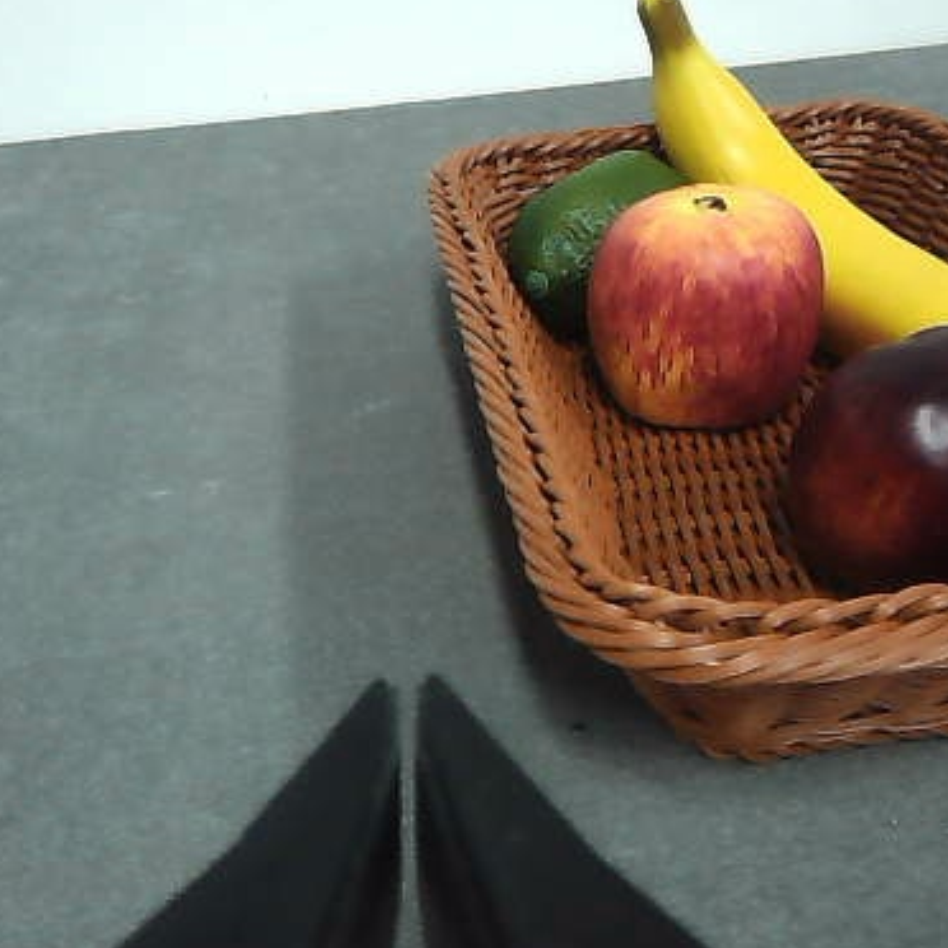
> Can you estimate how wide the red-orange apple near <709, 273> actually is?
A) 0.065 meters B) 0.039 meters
A)
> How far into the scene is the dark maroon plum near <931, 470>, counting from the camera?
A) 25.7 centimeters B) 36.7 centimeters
A)
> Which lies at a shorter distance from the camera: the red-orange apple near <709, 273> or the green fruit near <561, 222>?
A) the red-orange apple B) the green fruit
A)
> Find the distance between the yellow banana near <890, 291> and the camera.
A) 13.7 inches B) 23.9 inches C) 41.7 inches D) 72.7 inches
A)
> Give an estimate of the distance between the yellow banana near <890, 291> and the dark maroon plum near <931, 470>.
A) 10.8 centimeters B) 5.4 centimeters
A)
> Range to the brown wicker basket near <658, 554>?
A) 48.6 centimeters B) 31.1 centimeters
B)
